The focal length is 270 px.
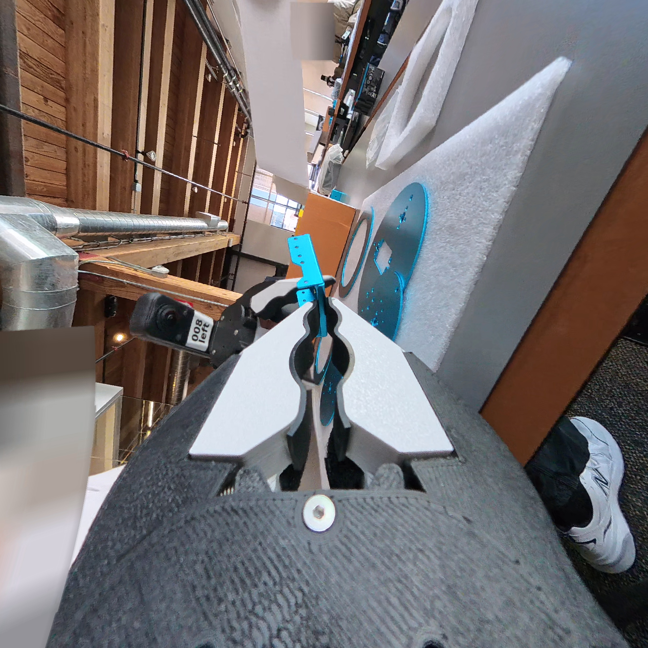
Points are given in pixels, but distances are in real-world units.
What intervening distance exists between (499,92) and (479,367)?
5.55 inches

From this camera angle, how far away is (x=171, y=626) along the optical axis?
0.04 m

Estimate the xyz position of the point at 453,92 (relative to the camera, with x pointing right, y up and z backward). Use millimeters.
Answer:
(92, 164, -193)

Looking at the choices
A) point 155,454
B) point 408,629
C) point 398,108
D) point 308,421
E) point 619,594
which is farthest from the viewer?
point 619,594

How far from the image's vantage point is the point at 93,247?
3.10m

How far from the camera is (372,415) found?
7.3 centimetres

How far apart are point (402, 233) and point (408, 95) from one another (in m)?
0.19

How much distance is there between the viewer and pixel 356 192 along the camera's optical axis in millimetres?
498

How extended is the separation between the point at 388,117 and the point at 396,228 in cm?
21.2

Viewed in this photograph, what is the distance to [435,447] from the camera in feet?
0.21

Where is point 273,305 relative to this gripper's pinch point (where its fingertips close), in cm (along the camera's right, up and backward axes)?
(-4.9, 0.5, -11.9)

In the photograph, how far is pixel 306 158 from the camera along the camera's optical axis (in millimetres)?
436

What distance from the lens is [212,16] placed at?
471.7cm

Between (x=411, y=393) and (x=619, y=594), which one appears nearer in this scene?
(x=411, y=393)

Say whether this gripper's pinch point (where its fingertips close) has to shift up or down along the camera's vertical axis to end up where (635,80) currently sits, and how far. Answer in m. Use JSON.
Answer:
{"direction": "up", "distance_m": 0.054}

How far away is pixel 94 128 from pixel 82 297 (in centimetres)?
189.3

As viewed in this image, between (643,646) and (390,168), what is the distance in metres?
0.91

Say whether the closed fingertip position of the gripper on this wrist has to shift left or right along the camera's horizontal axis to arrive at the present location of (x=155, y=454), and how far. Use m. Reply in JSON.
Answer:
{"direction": "left", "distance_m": 0.038}

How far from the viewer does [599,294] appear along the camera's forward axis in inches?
3.23

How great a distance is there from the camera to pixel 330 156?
1.00m

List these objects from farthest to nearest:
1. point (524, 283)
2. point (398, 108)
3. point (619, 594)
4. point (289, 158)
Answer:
point (619, 594) > point (289, 158) > point (398, 108) > point (524, 283)

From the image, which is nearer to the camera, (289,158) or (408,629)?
(408,629)

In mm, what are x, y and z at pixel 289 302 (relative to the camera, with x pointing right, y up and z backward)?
(-34, 21, -265)

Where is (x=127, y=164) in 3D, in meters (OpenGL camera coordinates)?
(-2.614, 2.119, -3.621)

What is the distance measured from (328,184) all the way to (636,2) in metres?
1.05

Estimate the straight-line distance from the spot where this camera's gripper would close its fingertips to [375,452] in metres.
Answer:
0.10

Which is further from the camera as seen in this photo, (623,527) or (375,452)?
(623,527)
